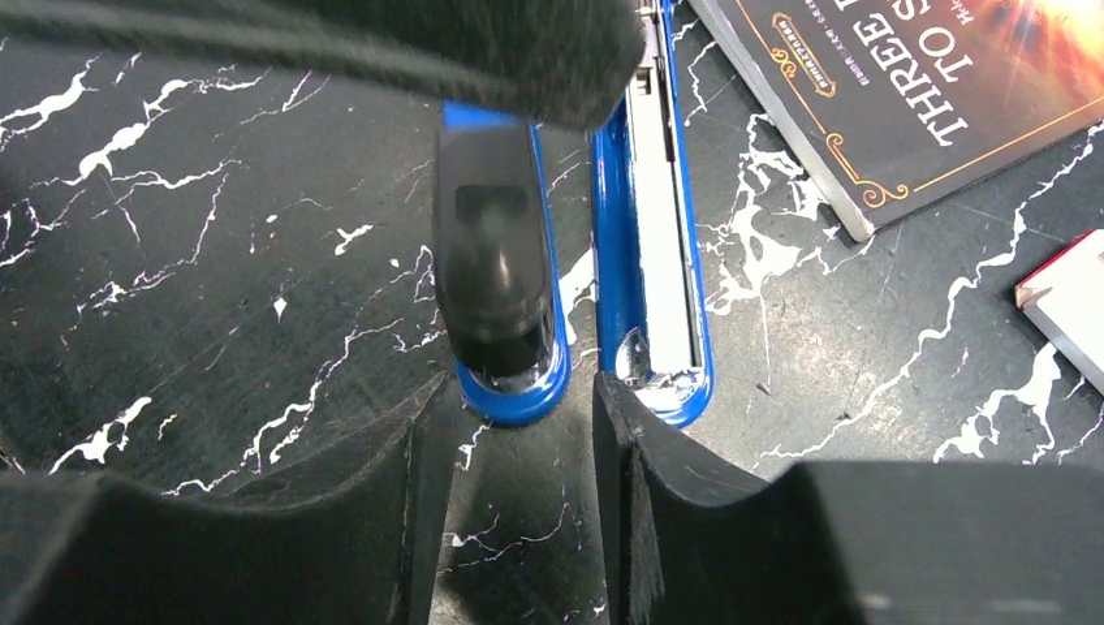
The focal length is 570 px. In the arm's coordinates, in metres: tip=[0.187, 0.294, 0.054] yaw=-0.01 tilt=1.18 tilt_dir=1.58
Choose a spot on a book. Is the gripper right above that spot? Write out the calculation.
Book: pixel (918, 91)
Going straight down, the gripper lands at: (530, 403)
Gap right in the picture ≈ 0.145 m
Gap up in the picture ≈ 0.114 m
Picture right, in the arm's axes = (cos(yaw), sin(yaw)) = (cos(-0.01), sin(-0.01)) = (1.000, -0.010)
Picture up, in the arm's axes = (-sin(yaw), cos(yaw)) = (0.010, 1.000)
Move = gap right * picture right + gap up * picture up = 0.145 * (1.000, -0.010) + 0.114 * (0.010, 1.000) = (0.146, 0.113) m
New position = tip + move = (0.187, 0.294) + (0.146, 0.113) = (0.333, 0.407) m
Length of the move = sqrt(0.146^2 + 0.113^2) = 0.185 m
Lined up (within 0.02 m)? 0.185 >= 0.02, so no
